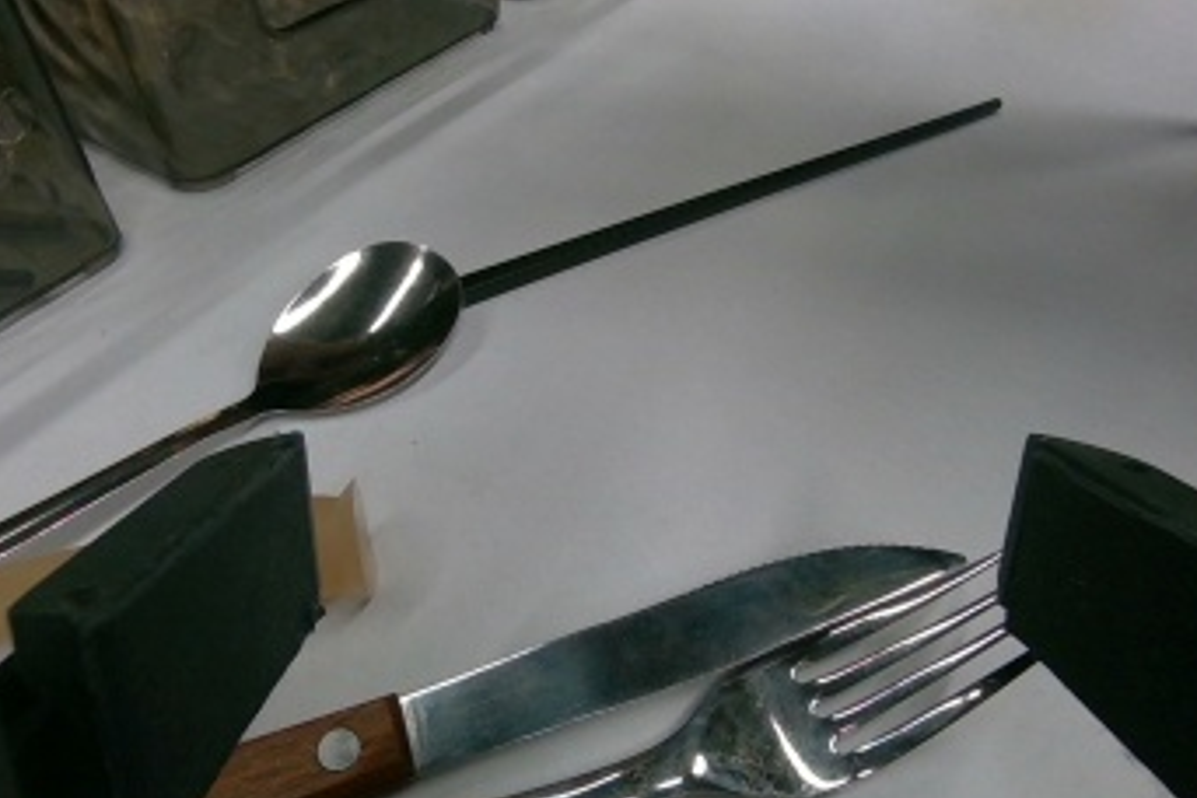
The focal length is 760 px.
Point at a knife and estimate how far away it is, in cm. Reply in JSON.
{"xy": [316, 768], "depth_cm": 11.2}
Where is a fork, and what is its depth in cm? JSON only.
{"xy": [757, 747], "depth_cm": 12.1}
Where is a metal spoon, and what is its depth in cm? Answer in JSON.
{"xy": [362, 330], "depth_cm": 17.0}
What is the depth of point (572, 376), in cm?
17.7
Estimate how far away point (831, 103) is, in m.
0.278
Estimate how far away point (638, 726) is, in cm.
12.5
